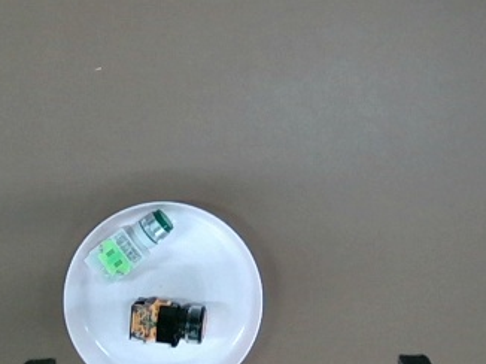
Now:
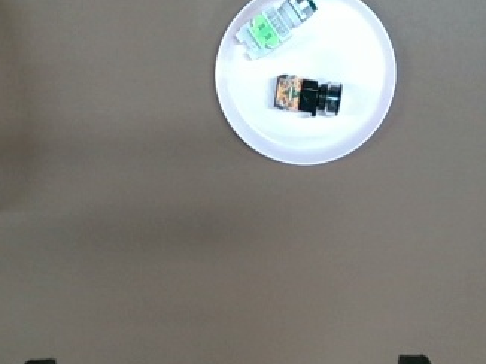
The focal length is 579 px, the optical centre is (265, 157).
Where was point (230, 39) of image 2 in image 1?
[78, 266]
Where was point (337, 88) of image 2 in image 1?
[199, 312]
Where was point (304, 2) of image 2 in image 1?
[156, 223]
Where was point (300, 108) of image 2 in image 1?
[158, 339]
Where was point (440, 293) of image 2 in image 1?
out of view
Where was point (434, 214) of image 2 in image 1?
out of view
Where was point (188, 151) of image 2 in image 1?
out of view
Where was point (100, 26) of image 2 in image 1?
out of view
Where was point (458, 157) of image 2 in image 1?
out of view
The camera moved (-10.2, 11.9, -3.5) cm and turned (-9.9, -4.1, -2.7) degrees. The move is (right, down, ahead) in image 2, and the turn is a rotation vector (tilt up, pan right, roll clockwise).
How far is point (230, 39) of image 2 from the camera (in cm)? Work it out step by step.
In image 1: (78, 266)
Lens distortion: small
Corrected for the turn = (78, 266) rotated by (9.9, 4.1, 2.7) degrees = (123, 156)
Disparity in y = 156 - 39 = 117 px
Pixels from centre = 156 - 157 = -1 px
Depth = (focal length · move down - pixels from centre · move ahead) / disparity = (579 · 11.9 - (-1) · (-3.5)) / 117 = (6890.1 - 3.5) / 117 = 6886.6 / 117 = 58.9 cm
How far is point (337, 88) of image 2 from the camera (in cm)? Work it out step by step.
In image 1: (199, 312)
Lens distortion: small
Corrected for the turn = (199, 312) rotated by (9.9, 4.1, 2.7) degrees = (237, 206)
Disparity in y = 206 - 88 = 118 px
Pixels from centre = 206 - 157 = 49 px
Depth = (focal length · move down - pixels from centre · move ahead) / disparity = (579 · 11.9 - 49 · (-3.5)) / 118 = (6890.1 - (-171.5)) / 118 = 7061.6 / 118 = 59.8 cm
